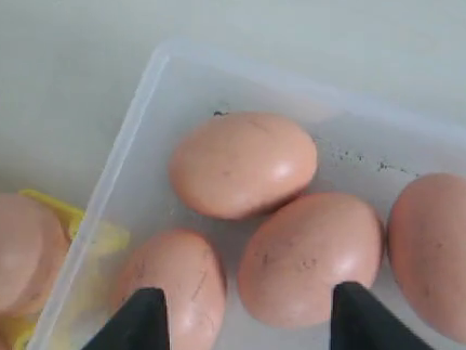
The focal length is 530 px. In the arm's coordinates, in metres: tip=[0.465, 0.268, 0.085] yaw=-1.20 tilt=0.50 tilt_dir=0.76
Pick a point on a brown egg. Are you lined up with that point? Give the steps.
Brown egg: pixel (321, 241)
Going straight down, the gripper lands at: (279, 294)
Error right in the picture: about 0.014 m
Error up in the picture: about 0.018 m
Picture right, in the arm's axes = (cos(yaw), sin(yaw)) = (cos(-1.20), sin(-1.20)) = (0.362, -0.932)
Picture up, in the arm's axes = (-sin(yaw), cos(yaw)) = (0.932, 0.362)
Move = error right * picture right + error up * picture up = 0.014 * (0.362, -0.932) + 0.018 * (0.932, 0.362) = (0.022, -0.007) m
Goal = tip + move = (0.465, 0.268) + (0.022, -0.007) = (0.487, 0.261) m
Distance to move = sqrt(0.022^2 + (-0.007)^2) = 0.023 m
Lined up (within 0.02 m)? 0.023 >= 0.02, so no
